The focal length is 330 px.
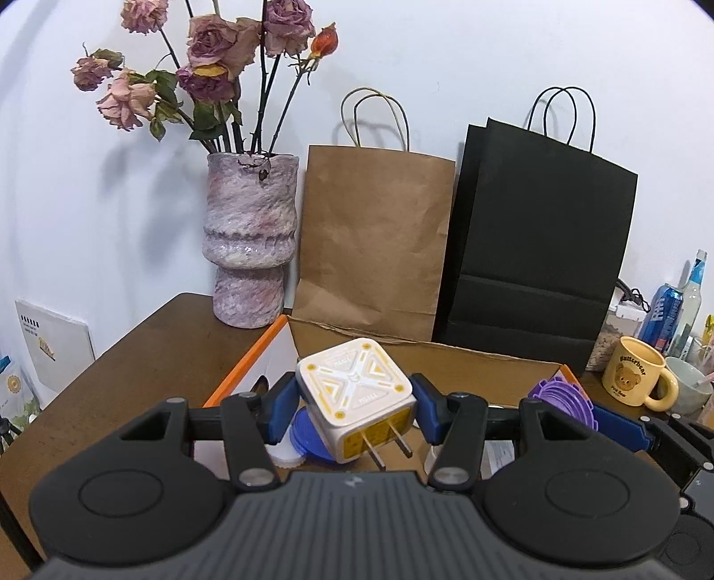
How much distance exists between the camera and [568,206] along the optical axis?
13.95 inches

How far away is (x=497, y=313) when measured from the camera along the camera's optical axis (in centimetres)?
41.2

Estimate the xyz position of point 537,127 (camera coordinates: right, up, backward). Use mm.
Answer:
(285, 266, -414)

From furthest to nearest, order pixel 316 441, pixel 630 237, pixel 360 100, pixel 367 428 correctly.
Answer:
pixel 630 237
pixel 360 100
pixel 316 441
pixel 367 428

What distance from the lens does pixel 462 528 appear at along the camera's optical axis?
0.144 ft

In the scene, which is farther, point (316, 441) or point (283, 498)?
point (316, 441)

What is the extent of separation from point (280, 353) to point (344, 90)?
1.244 ft

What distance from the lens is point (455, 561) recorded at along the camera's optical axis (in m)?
0.037

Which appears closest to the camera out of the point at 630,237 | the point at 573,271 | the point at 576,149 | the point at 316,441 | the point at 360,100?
the point at 316,441

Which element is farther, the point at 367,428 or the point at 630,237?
the point at 630,237

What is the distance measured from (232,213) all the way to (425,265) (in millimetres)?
261

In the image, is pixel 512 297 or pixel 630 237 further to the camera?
pixel 630 237

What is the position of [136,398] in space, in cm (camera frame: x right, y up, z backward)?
(-23.0, -10.6, -28.4)

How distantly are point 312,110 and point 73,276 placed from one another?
0.665m

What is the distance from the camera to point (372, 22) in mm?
376

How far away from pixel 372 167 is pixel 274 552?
43.5 centimetres

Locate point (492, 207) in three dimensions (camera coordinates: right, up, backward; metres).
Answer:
(0.166, 0.109, -0.369)

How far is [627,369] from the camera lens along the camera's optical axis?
0.361 m

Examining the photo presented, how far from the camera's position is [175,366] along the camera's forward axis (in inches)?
13.68

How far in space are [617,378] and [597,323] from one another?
3.68 inches

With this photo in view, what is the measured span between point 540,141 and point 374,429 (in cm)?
39.4

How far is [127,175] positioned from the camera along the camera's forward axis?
0.493m

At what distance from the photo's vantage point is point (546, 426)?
0.083 metres
